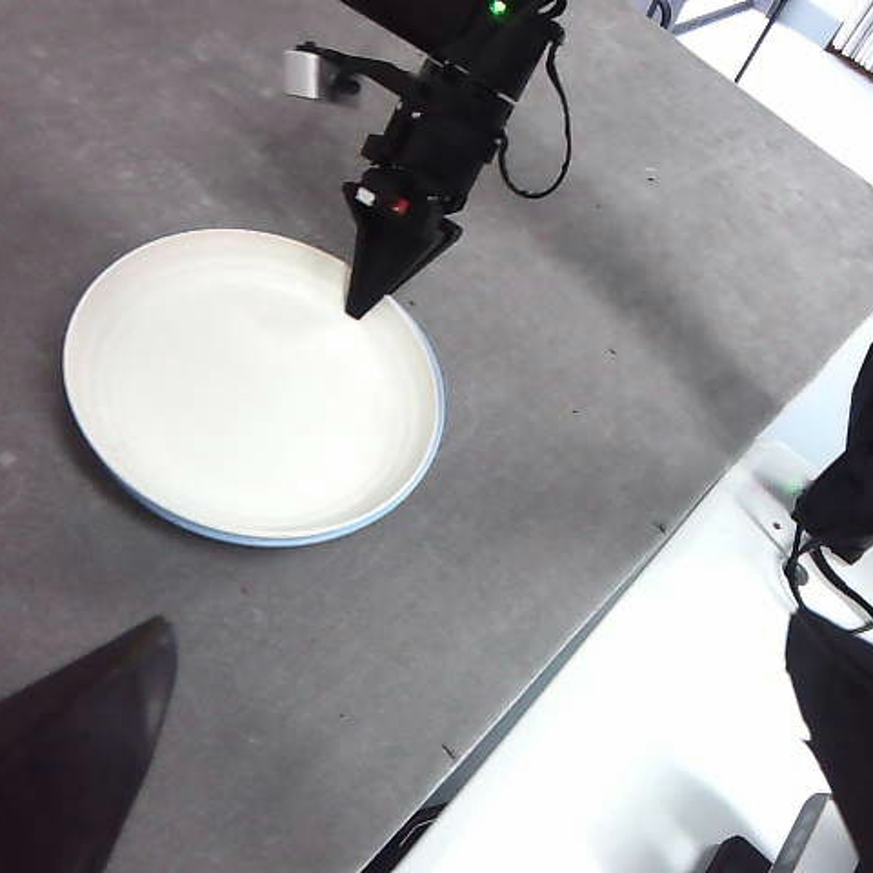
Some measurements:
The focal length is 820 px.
### Determine the left-right offset of the blue plate at column 430, row 410 from the fingertips. Report lengths in metres.
0.04 meters left

### In which direction and by how much should the end effector translate sideways to align with the white plate at column 244, row 384? Report lengths in metres.
0.15 meters left

### how far forward must the claw go to be level with the blue plate at column 430, row 410
Report lengths in metres.
0.41 meters

